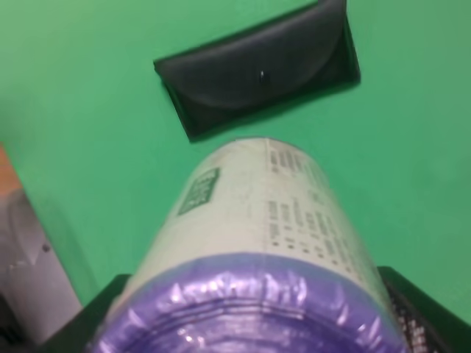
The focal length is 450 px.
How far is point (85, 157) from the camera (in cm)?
42.5
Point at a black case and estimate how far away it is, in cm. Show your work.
Pixel: (299, 53)
Edge pixels: (172, 97), (351, 37)
Span in pixels = √((351 - 172)² + (97 - 37)²) = 189 px
Real span ≈ 15.9 cm
Depth = focal length × real span / span in pixels = 450 × 15.9 / 189 = 37.9 cm
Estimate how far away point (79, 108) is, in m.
0.428
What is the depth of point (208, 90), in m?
0.375
